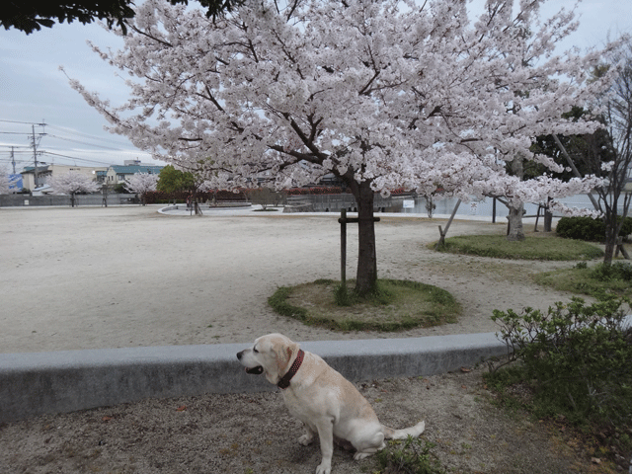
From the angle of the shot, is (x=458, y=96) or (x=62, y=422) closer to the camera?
(x=62, y=422)

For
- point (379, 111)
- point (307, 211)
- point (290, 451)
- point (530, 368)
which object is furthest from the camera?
point (307, 211)

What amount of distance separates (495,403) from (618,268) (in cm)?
681

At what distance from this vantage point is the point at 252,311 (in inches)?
248

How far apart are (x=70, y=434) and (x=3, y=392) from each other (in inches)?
23.6

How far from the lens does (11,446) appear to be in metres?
2.63

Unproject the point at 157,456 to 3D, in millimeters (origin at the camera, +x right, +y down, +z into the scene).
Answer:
(-998, 1384, 2531)

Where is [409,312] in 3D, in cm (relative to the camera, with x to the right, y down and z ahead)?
(137, 111, 591)

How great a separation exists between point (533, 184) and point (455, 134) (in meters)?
1.48

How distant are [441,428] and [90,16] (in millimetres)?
4054

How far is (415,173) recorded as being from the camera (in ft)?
16.8

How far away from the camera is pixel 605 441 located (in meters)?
2.58

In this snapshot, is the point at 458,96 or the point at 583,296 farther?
the point at 583,296

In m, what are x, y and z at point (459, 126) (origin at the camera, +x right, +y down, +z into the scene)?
(2.31, -1.77, 6.46)

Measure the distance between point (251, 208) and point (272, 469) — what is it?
36.0 metres

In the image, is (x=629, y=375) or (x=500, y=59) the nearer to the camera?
(x=629, y=375)

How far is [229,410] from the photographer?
9.93 ft

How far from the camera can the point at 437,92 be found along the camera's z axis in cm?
562

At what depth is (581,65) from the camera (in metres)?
7.01

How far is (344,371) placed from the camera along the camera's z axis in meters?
3.34

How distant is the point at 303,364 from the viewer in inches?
94.0

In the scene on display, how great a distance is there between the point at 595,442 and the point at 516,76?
5.73 metres

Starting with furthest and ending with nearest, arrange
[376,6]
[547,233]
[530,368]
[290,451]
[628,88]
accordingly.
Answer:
1. [547,233]
2. [628,88]
3. [376,6]
4. [530,368]
5. [290,451]
